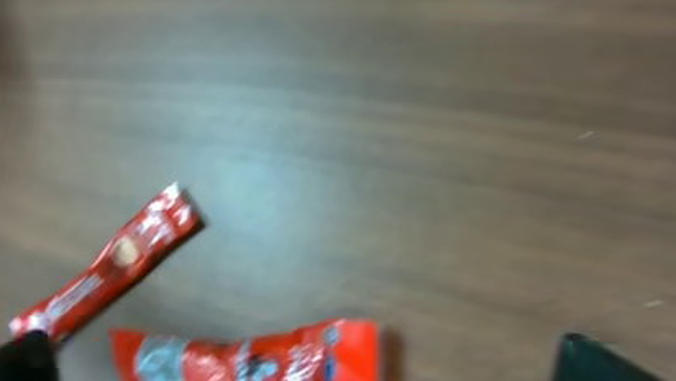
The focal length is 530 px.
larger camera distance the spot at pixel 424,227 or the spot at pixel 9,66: the spot at pixel 9,66
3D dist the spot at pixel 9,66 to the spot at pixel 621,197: 0.462 m
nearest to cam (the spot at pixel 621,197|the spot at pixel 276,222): the spot at pixel 621,197
